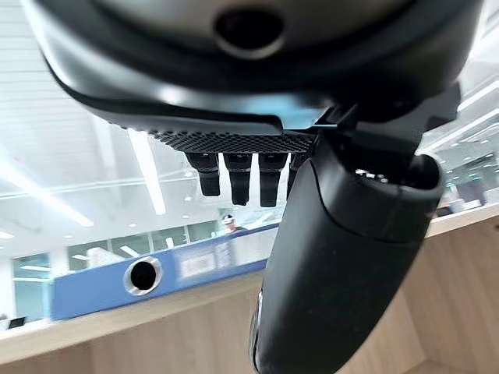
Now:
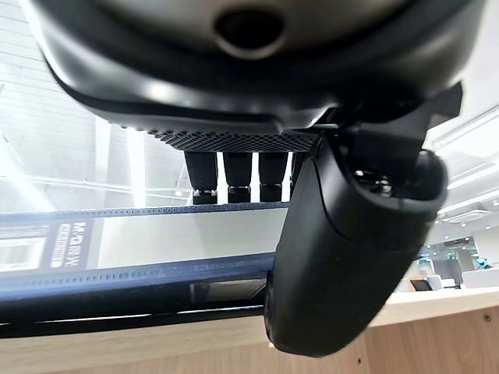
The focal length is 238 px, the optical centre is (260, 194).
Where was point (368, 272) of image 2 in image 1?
on the gripper
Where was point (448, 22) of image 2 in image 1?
on the gripper
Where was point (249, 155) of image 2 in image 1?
on the gripper
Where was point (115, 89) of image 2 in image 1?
on the gripper
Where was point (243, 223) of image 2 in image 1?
hidden
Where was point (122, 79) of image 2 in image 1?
on the gripper
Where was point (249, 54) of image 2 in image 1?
on the gripper
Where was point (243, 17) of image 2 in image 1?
on the gripper
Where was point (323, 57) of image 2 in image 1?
on the gripper
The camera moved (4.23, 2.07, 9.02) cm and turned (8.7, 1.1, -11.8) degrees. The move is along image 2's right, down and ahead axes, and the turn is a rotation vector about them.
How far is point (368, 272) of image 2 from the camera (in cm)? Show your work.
Same point in image 1: it moves with the camera, so can't triangulate
Depth ≈ 6.1 cm
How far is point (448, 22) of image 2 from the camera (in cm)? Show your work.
Same point in image 1: it moves with the camera, so can't triangulate
Depth ≈ 4.3 cm
